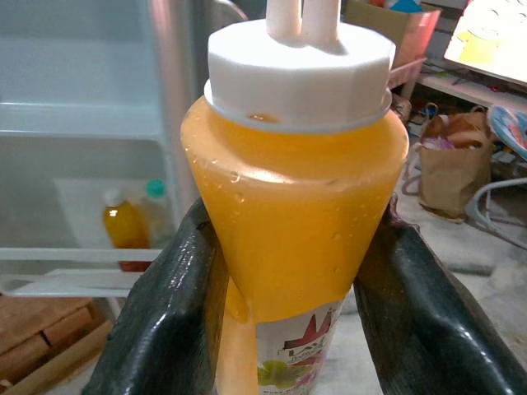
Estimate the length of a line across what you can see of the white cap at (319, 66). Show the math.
Physical span ~ 3.4 cm
Edges: (209, 66), (390, 66)
Span in pixels = 390 - 209 = 181 px
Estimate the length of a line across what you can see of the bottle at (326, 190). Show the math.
Physical span ~ 3.7 cm
Edges: (207, 208), (395, 181)
Span in pixels = sqrt((395 - 207)**2 + (208 - 181)**2) = 190 px
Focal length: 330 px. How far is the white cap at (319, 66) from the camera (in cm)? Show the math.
Distance from the camera = focal length * physical span / span in pixels = 330 * 3.4 / 181 = 6.2 cm
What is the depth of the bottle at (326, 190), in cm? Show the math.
Distance from the camera = focal length * physical span / span in pixels = 330 * 3.7 / 190 = 6.4 cm
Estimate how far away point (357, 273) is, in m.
0.084
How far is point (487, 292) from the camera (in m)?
1.001
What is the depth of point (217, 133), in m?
0.063
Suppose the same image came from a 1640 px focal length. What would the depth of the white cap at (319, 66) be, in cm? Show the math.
Distance from the camera = focal length * physical span / span in pixels = 1640 * 3.4 / 181 = 30.8 cm
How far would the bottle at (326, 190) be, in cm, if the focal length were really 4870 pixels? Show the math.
Distance from the camera = focal length * physical span / span in pixels = 4870 * 3.7 / 190 = 94.8 cm
